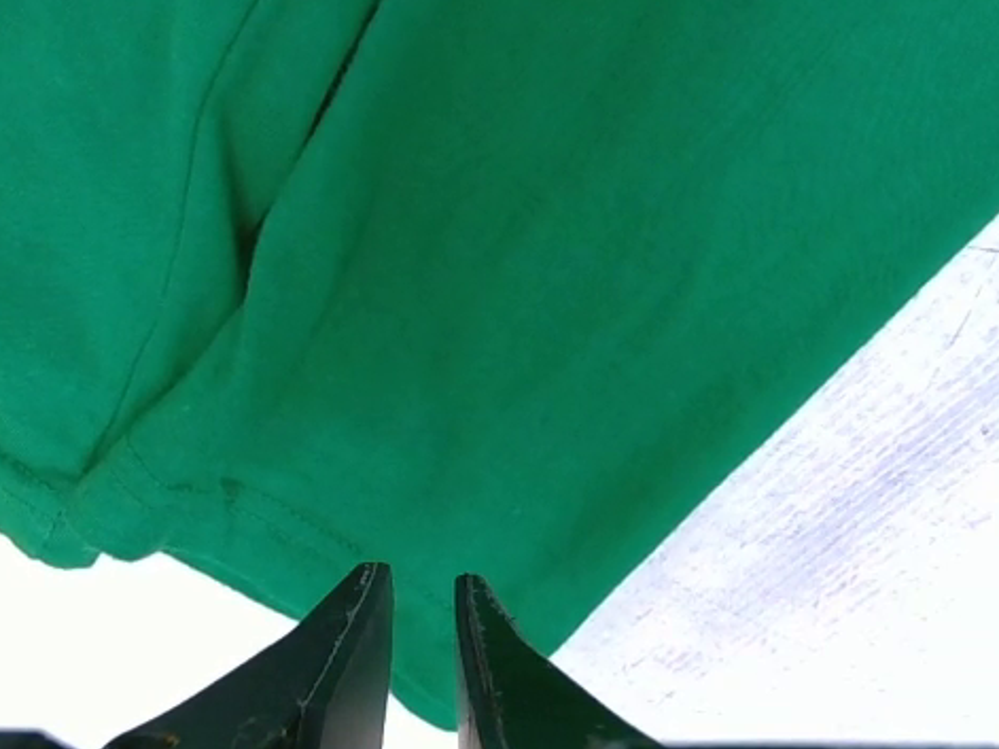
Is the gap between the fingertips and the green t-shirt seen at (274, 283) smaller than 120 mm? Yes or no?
yes
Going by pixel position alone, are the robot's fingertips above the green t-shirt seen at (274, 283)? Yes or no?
no
